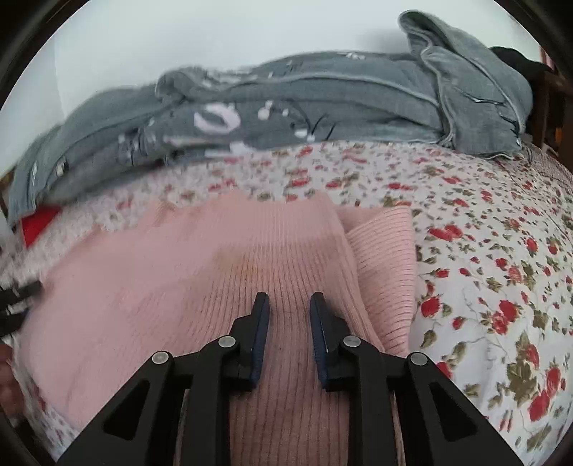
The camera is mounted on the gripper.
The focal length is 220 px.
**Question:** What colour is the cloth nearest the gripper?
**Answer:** Salmon pink

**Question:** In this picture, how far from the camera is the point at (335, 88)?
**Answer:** 12.3 in.

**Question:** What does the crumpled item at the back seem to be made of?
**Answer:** Denim

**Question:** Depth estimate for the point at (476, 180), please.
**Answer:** 9.4 in.

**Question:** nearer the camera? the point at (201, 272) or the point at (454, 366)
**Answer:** The point at (454, 366).

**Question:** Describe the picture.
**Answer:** A black gripper is at a bunched pinkish cloth lying on a white floral sheet, with a crumpled grey-blue garment behind it.

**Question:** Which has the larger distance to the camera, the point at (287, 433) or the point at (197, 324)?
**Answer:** The point at (197, 324).

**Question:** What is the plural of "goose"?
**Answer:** The plural of "goose" is "geese".

